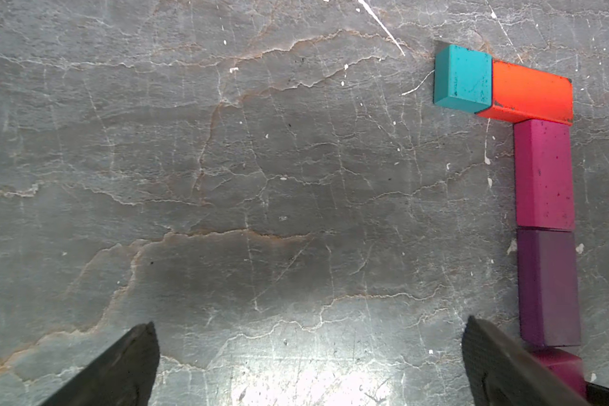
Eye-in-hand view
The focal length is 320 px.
1. Can I get the width of the purple block at (549, 290), in inches? Leave out the unit.
1.3
2. Can u tell how long the long pink block at (542, 139) is
(in inches) Leave out the unit.
2.4
3. 2 inches: is the teal block at (463, 73) wider than that? (Y/N)
N
4. Can I get the width of the long pink block at (542, 139), in inches? Leave out the unit.
1.3
